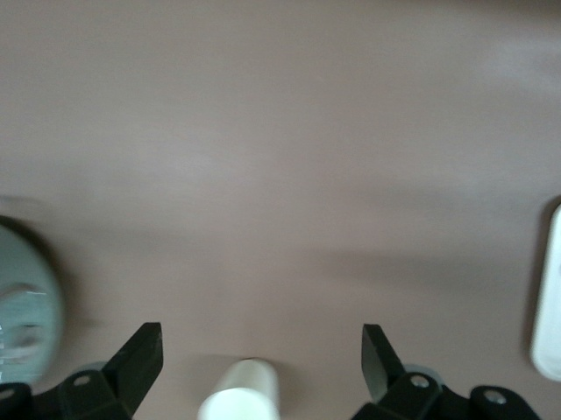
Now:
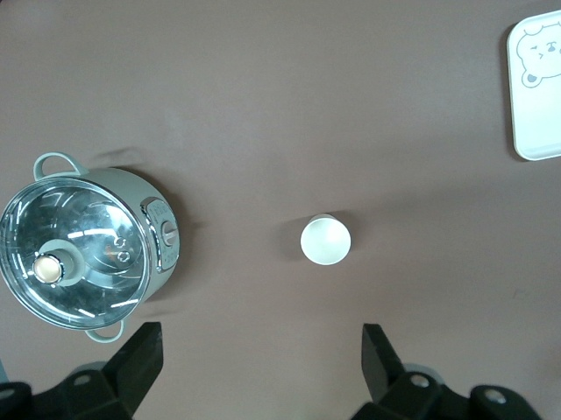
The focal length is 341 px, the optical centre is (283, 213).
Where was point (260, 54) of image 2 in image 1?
[231, 131]
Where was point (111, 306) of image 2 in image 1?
out of view
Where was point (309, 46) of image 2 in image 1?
[297, 141]
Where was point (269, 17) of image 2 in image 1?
[255, 89]
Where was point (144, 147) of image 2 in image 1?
[48, 202]
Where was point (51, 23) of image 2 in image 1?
out of view
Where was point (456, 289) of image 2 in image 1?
out of view
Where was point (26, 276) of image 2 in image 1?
out of view
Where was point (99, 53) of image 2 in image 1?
[23, 68]
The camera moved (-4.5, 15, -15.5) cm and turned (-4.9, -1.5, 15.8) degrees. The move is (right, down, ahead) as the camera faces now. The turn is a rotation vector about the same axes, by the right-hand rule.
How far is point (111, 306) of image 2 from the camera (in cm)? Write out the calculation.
In image 1: out of view, so can't triangulate
Estimated depth ~ 55.1 cm
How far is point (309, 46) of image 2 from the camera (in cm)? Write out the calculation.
In image 1: (297, 141)
Lens distortion: small
Corrected for the turn = (297, 141) rotated by (4.9, 1.5, -15.8) degrees = (282, 108)
Parallax in y = 108 - 46 = 62 px
Pixels from centre = 108 - 213 = -105 px
Depth = (focal length * move down - pixels from centre * move ahead) / parallax = (341 * 15 - (-105) * (-15.5)) / 62 = (5115 - 1627.5) / 62 = 3487.5 / 62 = 56.2 cm
